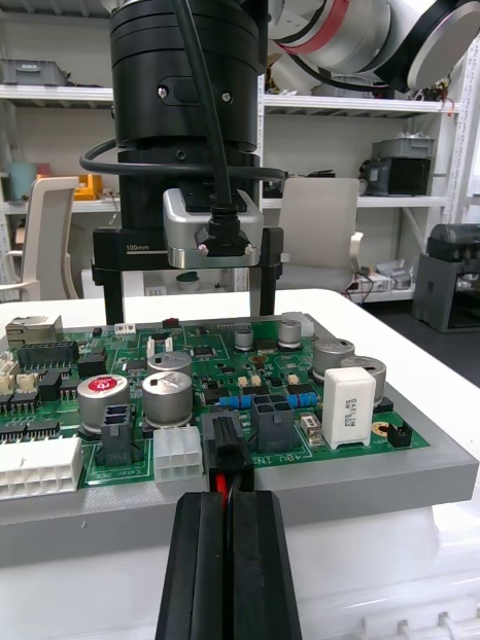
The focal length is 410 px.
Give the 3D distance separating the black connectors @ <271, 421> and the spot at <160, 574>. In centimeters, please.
6 centimeters
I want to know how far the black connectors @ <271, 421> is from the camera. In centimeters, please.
13 centimeters
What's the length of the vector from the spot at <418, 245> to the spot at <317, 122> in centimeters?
120 centimeters
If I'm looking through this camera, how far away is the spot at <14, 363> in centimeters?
19 centimeters
